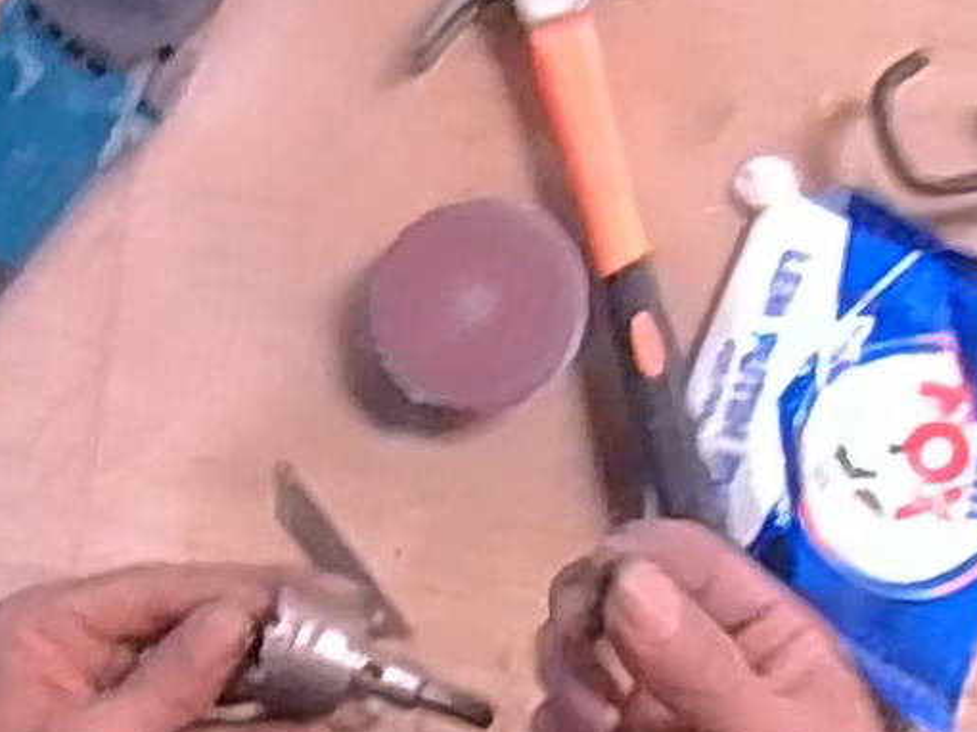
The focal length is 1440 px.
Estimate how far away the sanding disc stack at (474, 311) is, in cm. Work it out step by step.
Opposite edges: (474, 198), (474, 425)
Actual span: about 8.9 cm
Span in pixels = 425 - 198 = 227 px
Distance from the camera = focal length * actual span / span in pixels = 1440 * 8.9 / 227 = 56.5 cm
